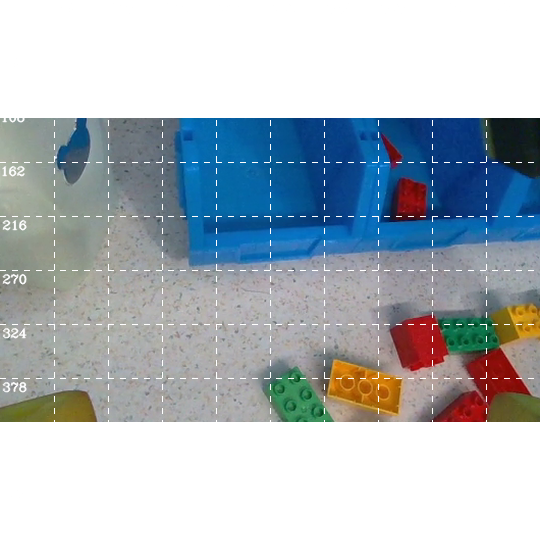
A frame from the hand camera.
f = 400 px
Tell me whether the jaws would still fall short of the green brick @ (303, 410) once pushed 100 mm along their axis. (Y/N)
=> Y
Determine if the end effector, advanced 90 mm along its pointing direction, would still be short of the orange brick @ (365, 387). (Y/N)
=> Y
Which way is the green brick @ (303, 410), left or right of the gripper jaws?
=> right
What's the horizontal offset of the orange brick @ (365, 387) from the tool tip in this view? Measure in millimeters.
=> 66 mm right
